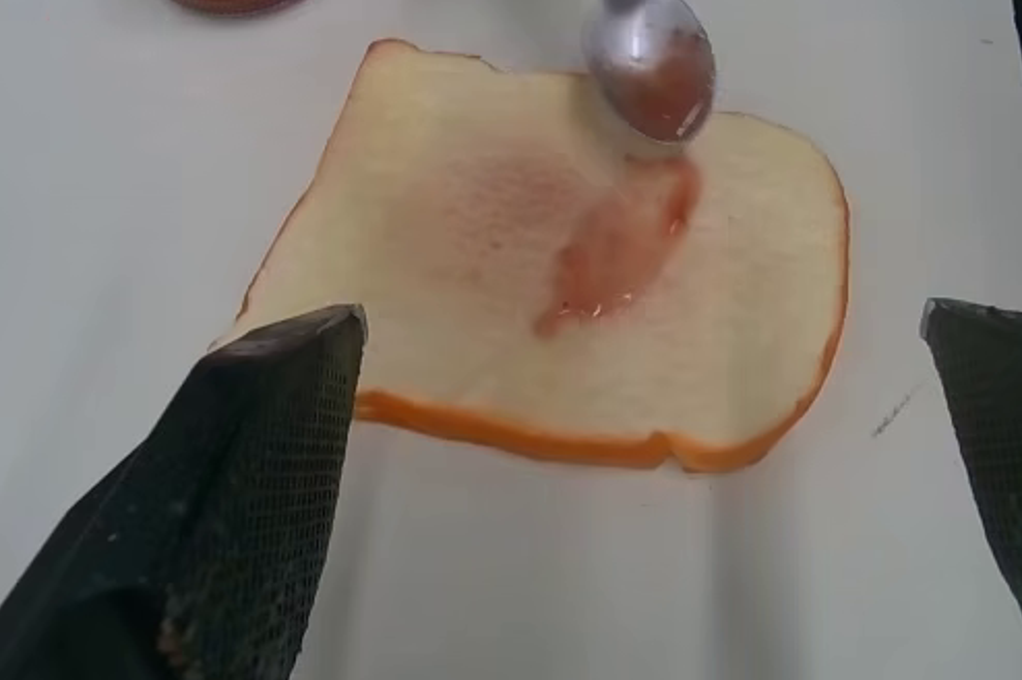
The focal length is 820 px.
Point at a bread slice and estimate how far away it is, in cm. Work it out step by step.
Pixel: (470, 209)
Edges: (297, 206), (838, 334)
Size in the image = sqrt((838 - 297)^2 + (334 - 206)^2) = 556 px
Actual size: about 12.9 cm
Distance = focal length * actual size / size in the image = 820 * 12.9 / 556 = 19.0 cm
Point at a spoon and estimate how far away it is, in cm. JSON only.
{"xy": [646, 44], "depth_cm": 18.7}
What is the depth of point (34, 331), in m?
0.188
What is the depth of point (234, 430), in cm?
6.7
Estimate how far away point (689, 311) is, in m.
0.186
